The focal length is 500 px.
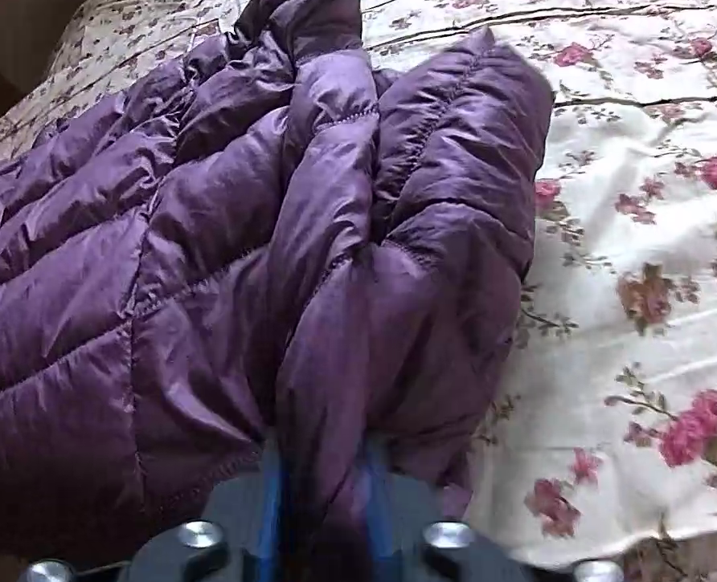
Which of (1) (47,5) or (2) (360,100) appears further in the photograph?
(1) (47,5)

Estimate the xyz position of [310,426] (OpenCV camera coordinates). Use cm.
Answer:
(-1.0, 2.8, 10.0)

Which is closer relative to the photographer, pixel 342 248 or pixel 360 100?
pixel 342 248

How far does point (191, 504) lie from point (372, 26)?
0.337 metres

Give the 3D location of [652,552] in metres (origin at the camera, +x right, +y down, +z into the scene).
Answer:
(0.096, 0.080, 0.121)

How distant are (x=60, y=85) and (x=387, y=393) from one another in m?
0.608

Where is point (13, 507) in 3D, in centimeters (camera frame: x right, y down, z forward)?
(-11.3, 7.1, 12.3)

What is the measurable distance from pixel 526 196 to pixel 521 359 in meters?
0.063

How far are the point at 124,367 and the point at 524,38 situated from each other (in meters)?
0.284

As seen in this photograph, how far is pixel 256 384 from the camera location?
0.121 meters

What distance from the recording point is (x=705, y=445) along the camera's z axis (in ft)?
0.431

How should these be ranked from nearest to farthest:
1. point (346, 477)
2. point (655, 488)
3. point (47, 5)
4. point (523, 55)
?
point (346, 477)
point (655, 488)
point (523, 55)
point (47, 5)

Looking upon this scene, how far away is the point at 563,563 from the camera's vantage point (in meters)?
0.129

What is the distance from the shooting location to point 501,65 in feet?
0.484

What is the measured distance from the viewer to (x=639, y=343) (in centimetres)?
15.7

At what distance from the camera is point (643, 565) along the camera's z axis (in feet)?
0.396

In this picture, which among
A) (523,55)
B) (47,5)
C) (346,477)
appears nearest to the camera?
(346,477)

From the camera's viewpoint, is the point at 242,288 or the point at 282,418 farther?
the point at 242,288

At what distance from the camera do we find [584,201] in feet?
0.637

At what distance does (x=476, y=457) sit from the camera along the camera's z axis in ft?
0.513

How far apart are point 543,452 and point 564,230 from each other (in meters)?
0.090

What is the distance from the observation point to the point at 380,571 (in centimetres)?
6.9

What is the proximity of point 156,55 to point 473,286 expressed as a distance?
0.459m
